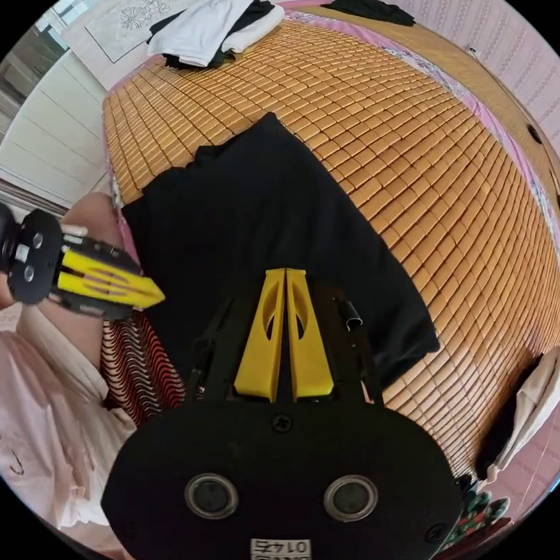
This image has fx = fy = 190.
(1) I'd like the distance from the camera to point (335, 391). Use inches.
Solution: Close to 2.3 inches.
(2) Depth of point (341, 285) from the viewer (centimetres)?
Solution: The depth is 21.0 centimetres.
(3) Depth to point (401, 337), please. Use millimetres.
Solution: It's 191 millimetres away.
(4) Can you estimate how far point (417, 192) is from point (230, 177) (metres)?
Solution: Around 0.280 metres, point to point.
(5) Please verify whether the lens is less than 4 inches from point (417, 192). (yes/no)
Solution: no
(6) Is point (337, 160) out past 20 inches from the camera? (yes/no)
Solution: no
